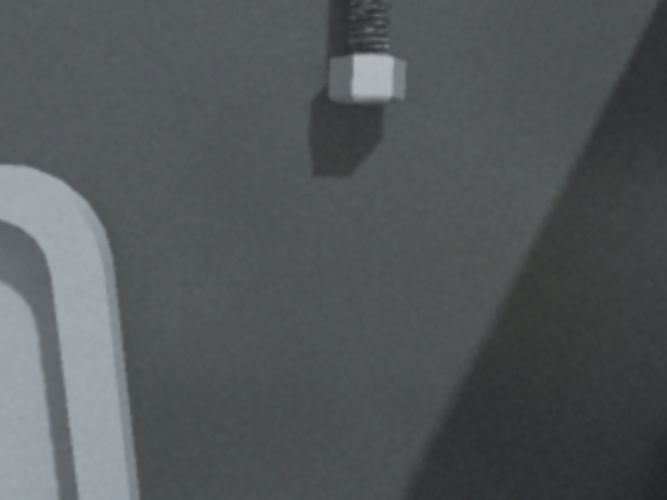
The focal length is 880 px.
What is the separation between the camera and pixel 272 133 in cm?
12.9

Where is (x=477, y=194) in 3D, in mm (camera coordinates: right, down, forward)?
(22, -8, 134)

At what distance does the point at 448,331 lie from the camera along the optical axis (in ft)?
0.45

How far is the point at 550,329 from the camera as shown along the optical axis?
0.451 feet

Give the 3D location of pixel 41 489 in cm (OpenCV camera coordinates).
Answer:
(-4.3, 3.6, 12.7)

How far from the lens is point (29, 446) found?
0.414 feet

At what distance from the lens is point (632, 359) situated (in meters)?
0.14

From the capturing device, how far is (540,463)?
0.458 ft

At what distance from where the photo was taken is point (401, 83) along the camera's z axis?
12.5cm

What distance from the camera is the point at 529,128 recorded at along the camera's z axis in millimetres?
134

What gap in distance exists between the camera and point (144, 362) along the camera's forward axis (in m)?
0.13

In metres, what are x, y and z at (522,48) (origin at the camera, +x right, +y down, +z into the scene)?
(0.028, -0.029, 0.133)
